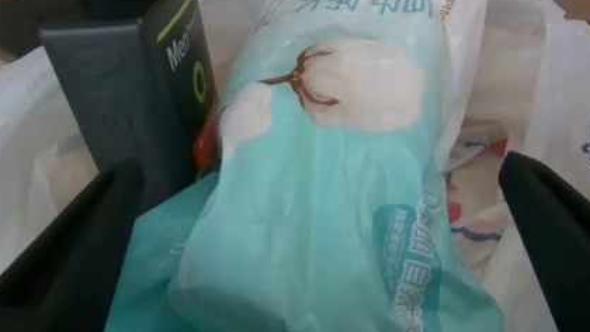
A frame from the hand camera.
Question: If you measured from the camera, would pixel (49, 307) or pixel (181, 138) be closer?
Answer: pixel (49, 307)

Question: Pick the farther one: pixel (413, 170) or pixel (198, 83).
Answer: pixel (198, 83)

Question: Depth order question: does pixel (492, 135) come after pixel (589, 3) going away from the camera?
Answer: No.

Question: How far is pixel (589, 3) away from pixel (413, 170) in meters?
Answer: 0.319

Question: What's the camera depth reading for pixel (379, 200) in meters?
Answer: 0.110

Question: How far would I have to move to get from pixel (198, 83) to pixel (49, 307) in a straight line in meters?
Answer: 0.104

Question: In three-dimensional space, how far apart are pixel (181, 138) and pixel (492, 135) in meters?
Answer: 0.136

